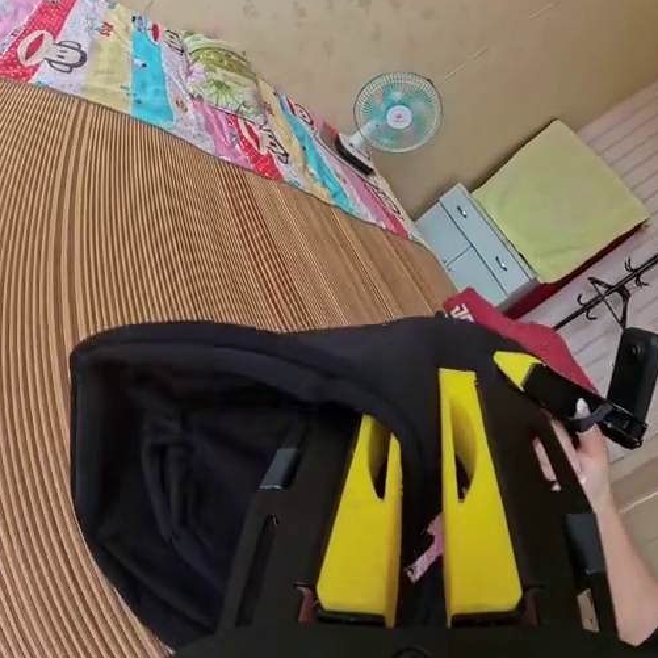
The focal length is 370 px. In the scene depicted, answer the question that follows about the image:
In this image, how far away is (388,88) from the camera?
5.357ft

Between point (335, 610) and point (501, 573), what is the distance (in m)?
0.03

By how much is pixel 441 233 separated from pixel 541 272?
837mm

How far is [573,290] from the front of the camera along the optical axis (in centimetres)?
257.4

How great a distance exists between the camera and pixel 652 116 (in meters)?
2.13

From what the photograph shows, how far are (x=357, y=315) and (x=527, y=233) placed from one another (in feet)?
7.50

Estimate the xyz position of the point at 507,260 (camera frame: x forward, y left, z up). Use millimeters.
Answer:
(2537, -1297, 542)

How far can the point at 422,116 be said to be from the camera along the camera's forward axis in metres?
1.70

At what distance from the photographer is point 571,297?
2579mm

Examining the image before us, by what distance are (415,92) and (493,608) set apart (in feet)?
6.59

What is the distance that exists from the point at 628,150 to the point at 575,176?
74.2 centimetres

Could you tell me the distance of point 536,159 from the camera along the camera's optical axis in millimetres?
2479

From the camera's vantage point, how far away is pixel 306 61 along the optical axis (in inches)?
63.24

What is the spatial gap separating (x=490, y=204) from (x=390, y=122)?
1.35 m

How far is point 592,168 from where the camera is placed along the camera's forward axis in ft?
7.23

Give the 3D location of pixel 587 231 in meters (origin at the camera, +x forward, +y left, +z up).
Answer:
(2.262, -1.847, 0.791)

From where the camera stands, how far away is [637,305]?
7.400ft

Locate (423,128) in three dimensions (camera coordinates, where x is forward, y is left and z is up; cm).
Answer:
(175.6, -43.0, 105.3)
